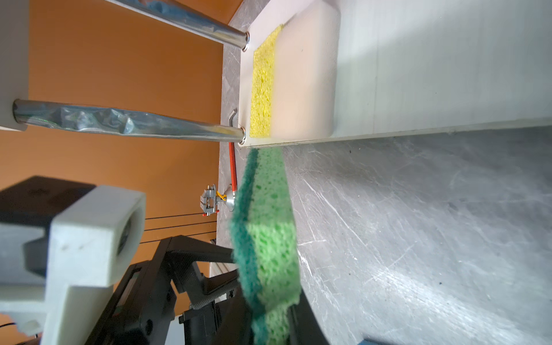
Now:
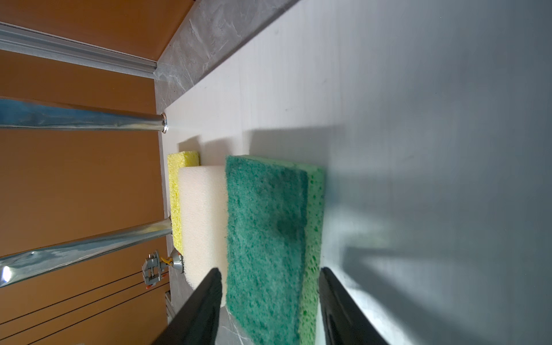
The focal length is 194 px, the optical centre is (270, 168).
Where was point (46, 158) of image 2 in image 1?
[136, 95]
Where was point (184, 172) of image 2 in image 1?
[284, 32]
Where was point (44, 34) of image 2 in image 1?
out of view
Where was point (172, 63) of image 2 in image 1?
[246, 12]
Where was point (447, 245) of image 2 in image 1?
out of view
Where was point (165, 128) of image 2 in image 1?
[247, 44]
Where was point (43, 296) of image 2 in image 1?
hidden
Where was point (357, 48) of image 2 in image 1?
out of view
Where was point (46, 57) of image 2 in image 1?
hidden
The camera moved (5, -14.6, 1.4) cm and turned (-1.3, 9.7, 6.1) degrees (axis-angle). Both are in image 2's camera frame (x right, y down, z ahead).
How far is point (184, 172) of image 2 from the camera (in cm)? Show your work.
In image 1: (284, 32)
Lens distortion: small, but non-square pixels can throw off triangulation
Depth ≈ 19.2 cm
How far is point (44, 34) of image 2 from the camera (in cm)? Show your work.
In image 1: out of view, so can't triangulate
Depth ≈ 47.8 cm
